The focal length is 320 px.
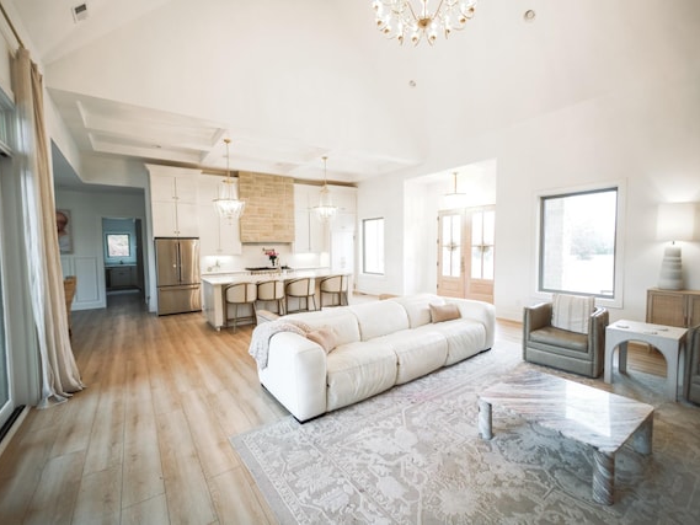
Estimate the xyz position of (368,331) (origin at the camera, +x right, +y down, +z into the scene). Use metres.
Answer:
(0.22, 0.80, 3.66)

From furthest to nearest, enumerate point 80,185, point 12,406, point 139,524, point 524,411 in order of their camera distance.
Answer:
point 80,185, point 12,406, point 524,411, point 139,524

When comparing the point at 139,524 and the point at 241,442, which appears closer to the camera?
the point at 139,524

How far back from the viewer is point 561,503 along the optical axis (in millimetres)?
1766

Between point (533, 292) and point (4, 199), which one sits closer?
point (4, 199)

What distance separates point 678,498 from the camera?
176cm

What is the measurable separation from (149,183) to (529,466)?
309 inches

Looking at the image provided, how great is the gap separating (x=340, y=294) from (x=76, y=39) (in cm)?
550

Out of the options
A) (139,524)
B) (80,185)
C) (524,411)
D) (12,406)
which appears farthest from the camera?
(80,185)

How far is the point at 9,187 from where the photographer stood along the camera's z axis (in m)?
2.88

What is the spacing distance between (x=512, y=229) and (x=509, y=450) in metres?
4.46

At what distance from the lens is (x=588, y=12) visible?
3745mm

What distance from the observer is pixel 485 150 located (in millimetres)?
6054

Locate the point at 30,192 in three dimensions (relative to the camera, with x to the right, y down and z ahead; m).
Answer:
(-2.86, -0.63, 2.93)

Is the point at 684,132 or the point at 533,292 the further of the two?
the point at 533,292

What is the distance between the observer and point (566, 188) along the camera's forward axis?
4995 mm

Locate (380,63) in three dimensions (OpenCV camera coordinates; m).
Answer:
(0.57, -3.63, 5.78)

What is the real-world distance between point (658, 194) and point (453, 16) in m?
3.75

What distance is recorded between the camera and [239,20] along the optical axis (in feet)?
14.9

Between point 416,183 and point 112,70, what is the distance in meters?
6.20

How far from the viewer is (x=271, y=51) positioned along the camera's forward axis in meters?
4.94

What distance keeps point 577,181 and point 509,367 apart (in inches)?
127

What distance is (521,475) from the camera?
1.99 meters
